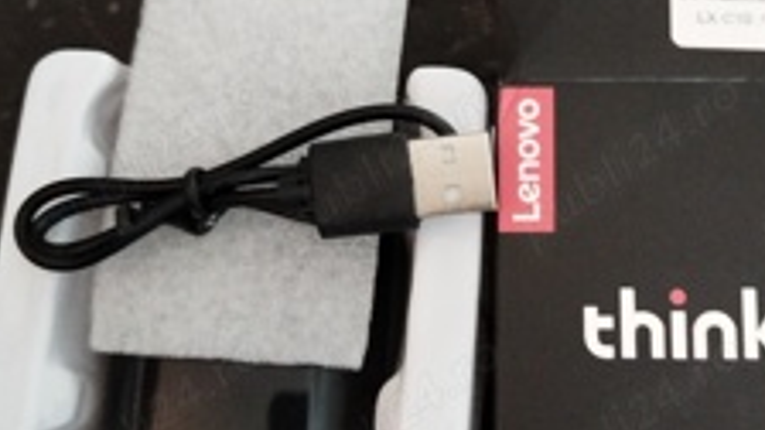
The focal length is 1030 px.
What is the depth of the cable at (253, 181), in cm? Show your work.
Edges: (14, 217), (496, 157)
Actual size ≈ 7.8 cm
Size in the image = √((496 − 14)² + (217 − 157)²) = 486 px
Depth = focal length × actual size ÷ size in the image = 1030 × 7.8 ÷ 486 = 16.5 cm
